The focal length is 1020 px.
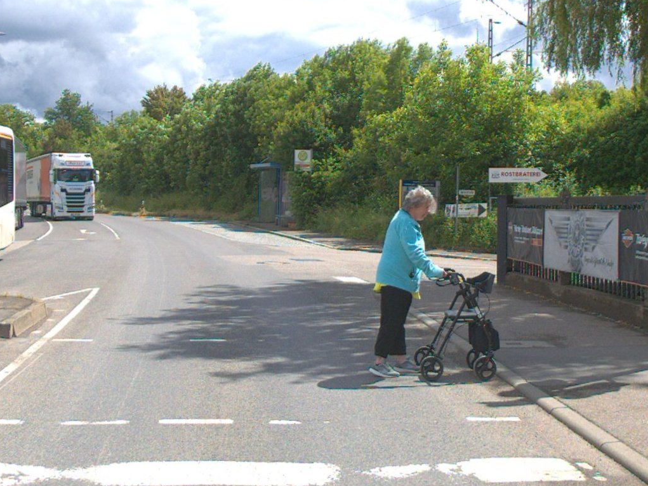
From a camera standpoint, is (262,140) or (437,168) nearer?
(437,168)

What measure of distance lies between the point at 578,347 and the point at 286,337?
9.88 ft

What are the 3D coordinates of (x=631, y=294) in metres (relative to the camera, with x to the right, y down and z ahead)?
(3.88, 0.61, 13.09)

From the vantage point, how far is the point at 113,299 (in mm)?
14962

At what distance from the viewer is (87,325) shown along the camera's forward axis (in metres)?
11.9

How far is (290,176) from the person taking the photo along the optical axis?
46.7 metres

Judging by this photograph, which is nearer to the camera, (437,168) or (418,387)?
(418,387)

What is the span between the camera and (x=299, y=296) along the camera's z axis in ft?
50.1

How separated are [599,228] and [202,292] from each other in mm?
6229

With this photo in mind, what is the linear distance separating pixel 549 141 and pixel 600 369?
30.6 metres

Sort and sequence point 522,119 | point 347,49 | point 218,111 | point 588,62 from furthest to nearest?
point 218,111
point 347,49
point 522,119
point 588,62

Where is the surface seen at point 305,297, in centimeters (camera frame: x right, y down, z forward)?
(-27, 77, 1510)

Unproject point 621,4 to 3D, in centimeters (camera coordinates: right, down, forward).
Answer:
(567, -434, 1952)

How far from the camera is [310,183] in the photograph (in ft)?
149

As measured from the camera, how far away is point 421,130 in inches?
1432

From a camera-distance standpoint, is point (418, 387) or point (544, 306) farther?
point (544, 306)

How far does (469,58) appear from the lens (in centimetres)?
3467

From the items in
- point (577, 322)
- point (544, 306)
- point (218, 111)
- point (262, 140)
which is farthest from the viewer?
point (218, 111)

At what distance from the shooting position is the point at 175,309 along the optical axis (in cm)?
1372

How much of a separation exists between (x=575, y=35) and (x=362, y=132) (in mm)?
25020

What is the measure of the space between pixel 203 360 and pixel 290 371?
0.89 m

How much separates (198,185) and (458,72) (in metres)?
39.0

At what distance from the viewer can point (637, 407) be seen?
722cm
